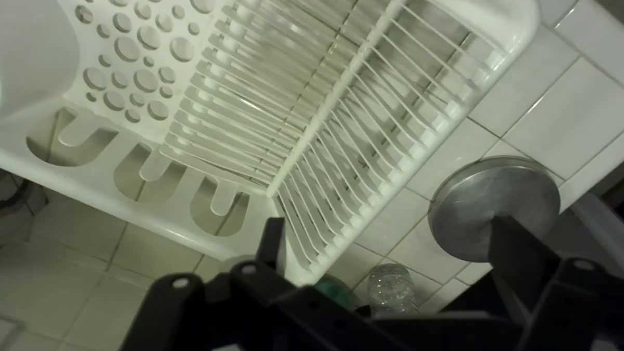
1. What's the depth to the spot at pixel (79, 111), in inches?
Looking through the camera, the spot at pixel (79, 111) is about 16.6 inches away.
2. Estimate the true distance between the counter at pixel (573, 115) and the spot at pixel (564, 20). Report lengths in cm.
The spot at pixel (564, 20) lies at a distance from the counter at pixel (573, 115) of about 10.6 centimeters.
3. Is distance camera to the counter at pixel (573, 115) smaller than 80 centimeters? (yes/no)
yes
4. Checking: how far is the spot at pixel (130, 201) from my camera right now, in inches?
From where the picture was taken, the spot at pixel (130, 201) is about 14.8 inches away.
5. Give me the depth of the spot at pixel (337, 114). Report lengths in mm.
The spot at pixel (337, 114) lies at roughly 404 millimeters from the camera.
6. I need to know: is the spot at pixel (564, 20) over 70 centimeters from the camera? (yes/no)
no
